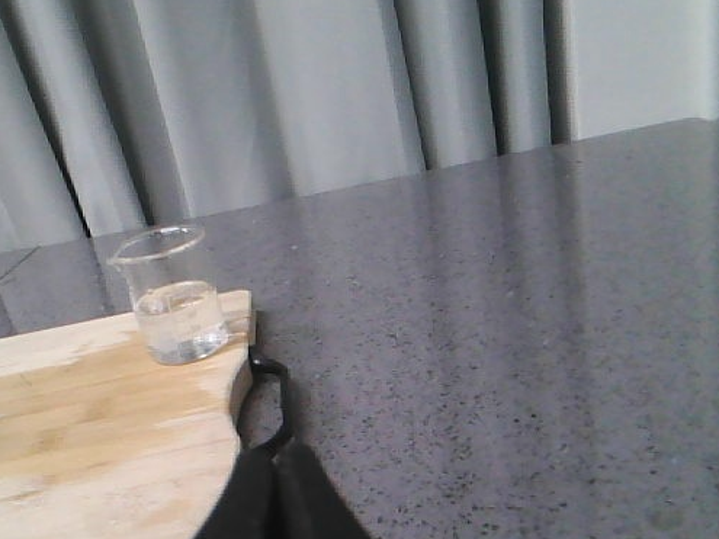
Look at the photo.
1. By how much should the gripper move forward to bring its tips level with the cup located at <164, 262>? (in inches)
Roughly 9.3 inches
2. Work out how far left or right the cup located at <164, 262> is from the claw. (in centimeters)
5.5 centimeters left
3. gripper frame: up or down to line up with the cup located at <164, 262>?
Down
